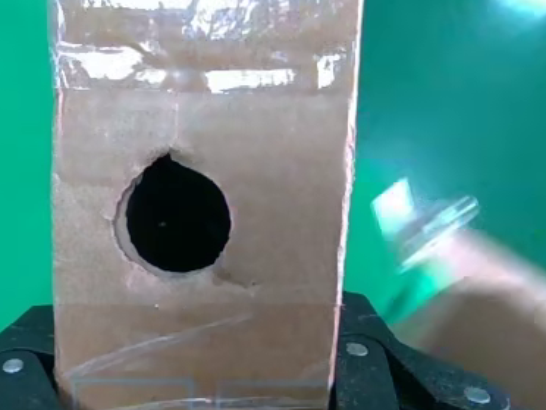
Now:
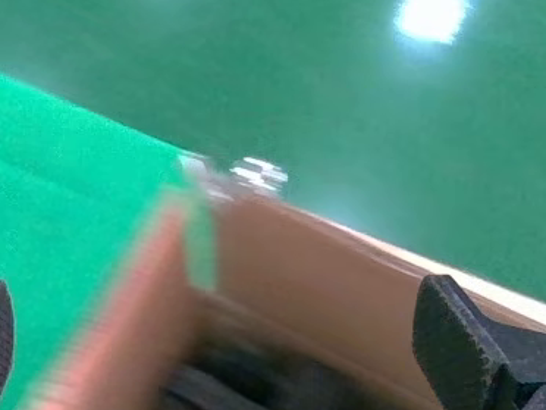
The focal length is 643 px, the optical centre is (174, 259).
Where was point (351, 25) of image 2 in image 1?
[524, 51]
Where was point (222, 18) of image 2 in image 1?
[401, 26]
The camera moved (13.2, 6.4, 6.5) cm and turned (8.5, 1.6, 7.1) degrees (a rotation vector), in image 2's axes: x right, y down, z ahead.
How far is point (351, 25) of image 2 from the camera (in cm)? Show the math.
Match in image 1: (524, 51)
Lens distortion: small
With the camera's turn undone = (524, 51) rotated by (-8.5, -1.6, -7.1) degrees = (467, 116)
Shift in x = 467 - 351 = 116 px
Pixels from centre = 467 - 174 = 293 px
Depth = (focal length * move right - pixels from centre * move ahead) / shift = (643 * 13.2 - 293 * 6.5) / 116 = (8487.6 - 1904.5) / 116 = 6583.1 / 116 = 56.8 cm
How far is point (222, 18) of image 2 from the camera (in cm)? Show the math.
Match in image 1: (401, 26)
Lens distortion: small
With the camera's turn undone = (401, 26) rotated by (-8.5, -1.6, -7.1) degrees = (349, 107)
Shift in x = 349 - 222 = 127 px
Pixels from centre = 349 - 174 = 175 px
Depth = (focal length * move right - pixels from centre * move ahead) / shift = (643 * 13.2 - 175 * 6.5) / 127 = (8487.6 - 1137.5) / 127 = 7350.1 / 127 = 57.9 cm
